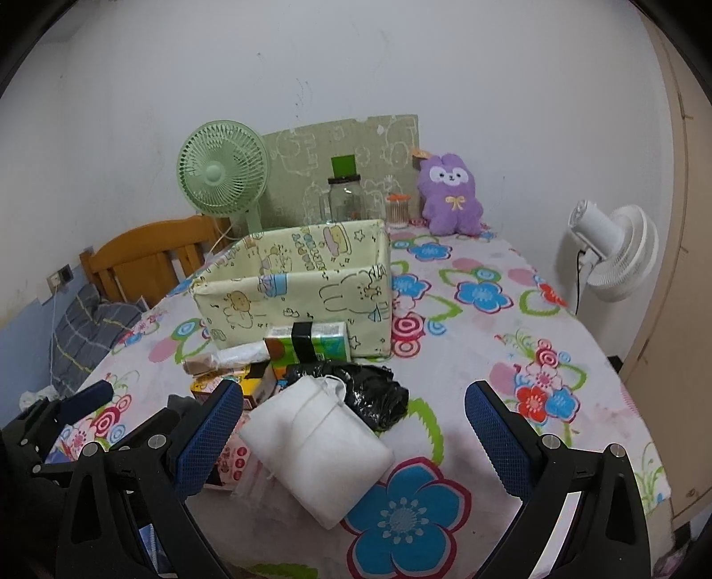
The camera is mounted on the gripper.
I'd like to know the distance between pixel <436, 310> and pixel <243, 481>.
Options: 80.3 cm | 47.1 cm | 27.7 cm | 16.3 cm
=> 27.7 cm
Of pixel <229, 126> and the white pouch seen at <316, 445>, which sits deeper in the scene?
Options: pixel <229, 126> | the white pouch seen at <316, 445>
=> pixel <229, 126>
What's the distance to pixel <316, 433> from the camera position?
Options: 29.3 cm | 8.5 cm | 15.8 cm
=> 15.8 cm
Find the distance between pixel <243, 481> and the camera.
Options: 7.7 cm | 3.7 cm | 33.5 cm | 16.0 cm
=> 16.0 cm
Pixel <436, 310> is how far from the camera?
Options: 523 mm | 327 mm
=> 327 mm
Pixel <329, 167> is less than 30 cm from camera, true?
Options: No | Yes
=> No
